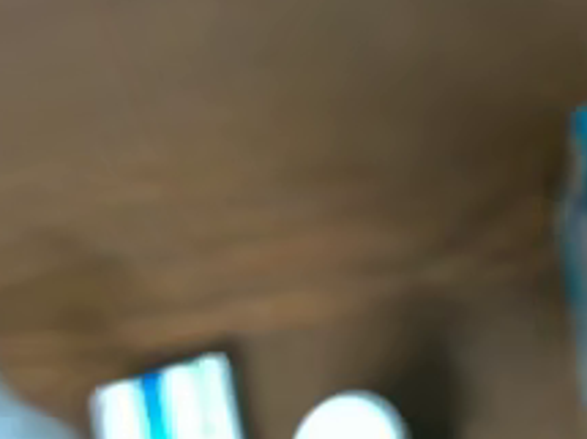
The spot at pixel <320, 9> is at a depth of 17.8 in.
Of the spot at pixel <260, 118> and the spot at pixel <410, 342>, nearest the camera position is the spot at pixel <410, 342>.
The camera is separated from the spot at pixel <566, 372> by 13.9 in.
